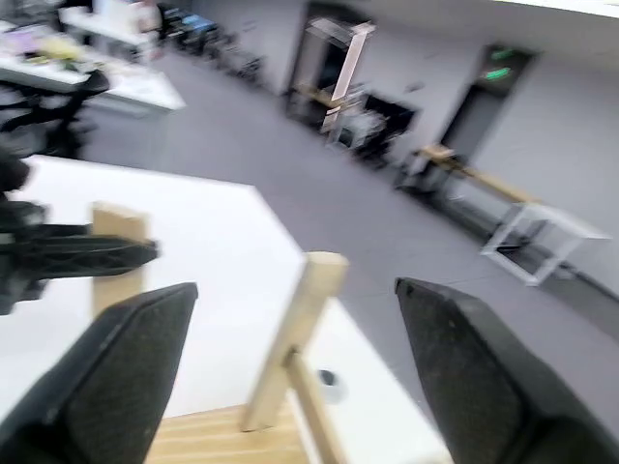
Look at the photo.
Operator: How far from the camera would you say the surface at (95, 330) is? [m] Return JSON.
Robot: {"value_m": 0.064}
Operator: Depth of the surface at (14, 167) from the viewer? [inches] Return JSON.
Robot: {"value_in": 8.2}
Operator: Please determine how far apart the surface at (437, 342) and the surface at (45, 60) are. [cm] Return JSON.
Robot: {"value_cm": 203.8}
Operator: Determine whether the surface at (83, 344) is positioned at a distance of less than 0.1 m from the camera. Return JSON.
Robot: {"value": true}
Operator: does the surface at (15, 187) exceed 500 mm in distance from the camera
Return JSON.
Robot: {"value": false}
